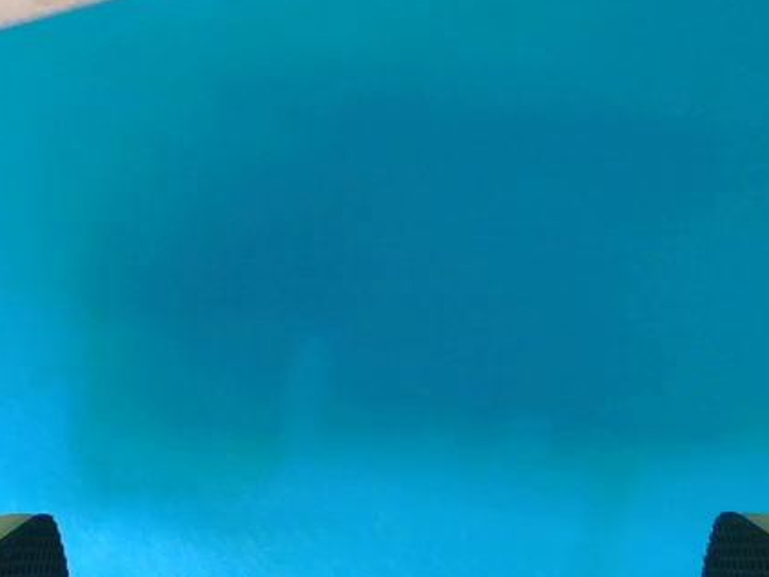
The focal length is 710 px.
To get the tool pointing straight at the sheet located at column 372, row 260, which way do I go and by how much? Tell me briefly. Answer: Roughly 0.2 centimeters left and 2.0 centimeters up.
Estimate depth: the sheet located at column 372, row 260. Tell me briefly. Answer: Close to 12.8 centimeters.
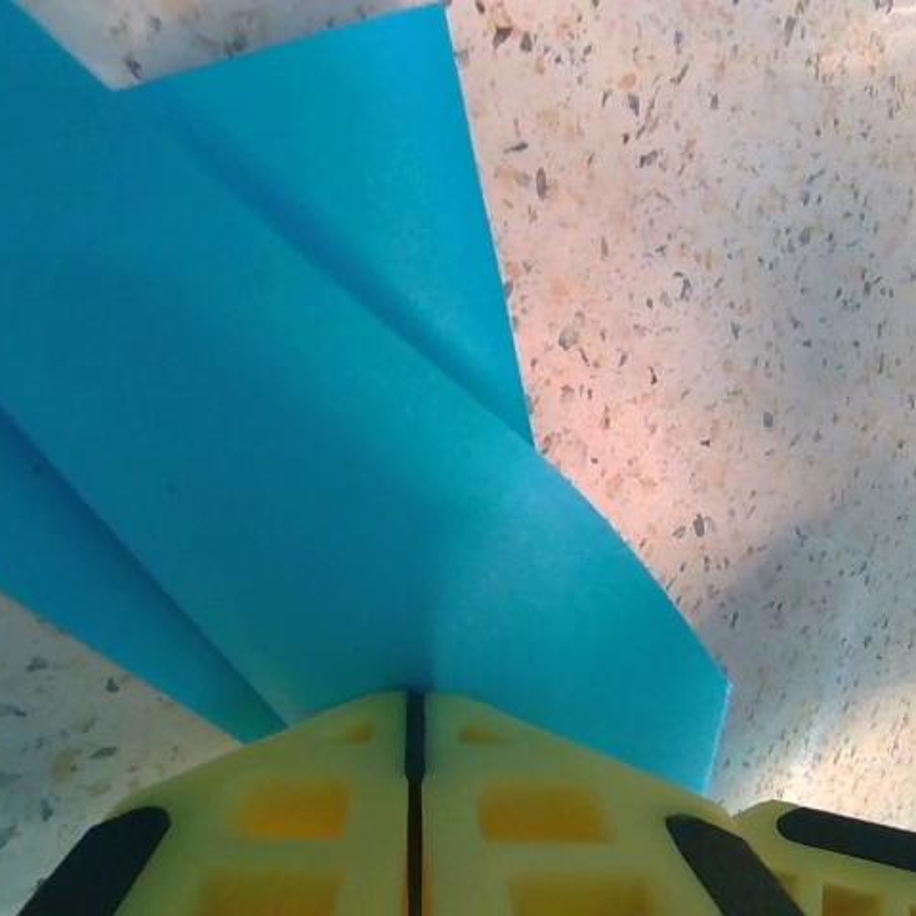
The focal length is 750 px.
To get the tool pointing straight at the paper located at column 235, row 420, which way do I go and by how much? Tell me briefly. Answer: Roughly 1.9 centimeters left and 4.1 centimeters up.
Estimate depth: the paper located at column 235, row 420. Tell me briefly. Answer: Close to 7.8 centimeters.
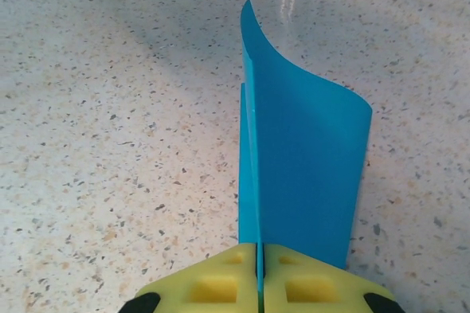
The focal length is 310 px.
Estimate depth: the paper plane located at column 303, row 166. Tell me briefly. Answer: Close to 15.1 centimeters.
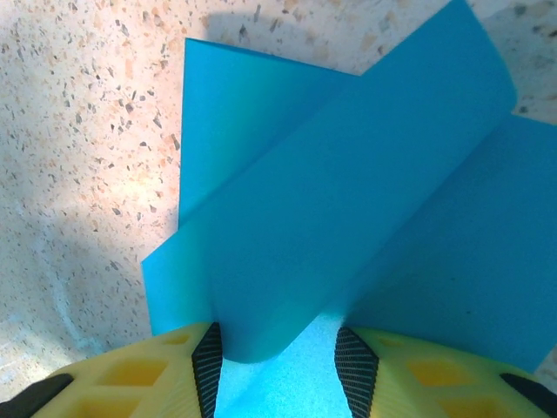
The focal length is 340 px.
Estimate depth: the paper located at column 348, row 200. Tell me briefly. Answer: Close to 7.2 centimeters.
